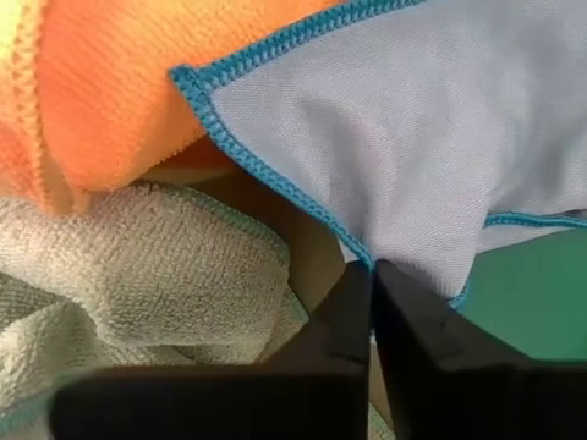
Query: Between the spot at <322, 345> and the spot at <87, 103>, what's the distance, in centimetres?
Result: Close to 6.7 cm.
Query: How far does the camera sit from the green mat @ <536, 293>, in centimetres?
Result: 16.4 cm.
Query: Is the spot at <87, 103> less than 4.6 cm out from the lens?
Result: No.
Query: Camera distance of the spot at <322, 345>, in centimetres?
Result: The depth is 6.3 cm.
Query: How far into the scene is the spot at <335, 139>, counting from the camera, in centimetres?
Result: I'd estimate 10.6 cm.
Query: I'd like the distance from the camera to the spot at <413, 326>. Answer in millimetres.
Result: It's 68 mm away.
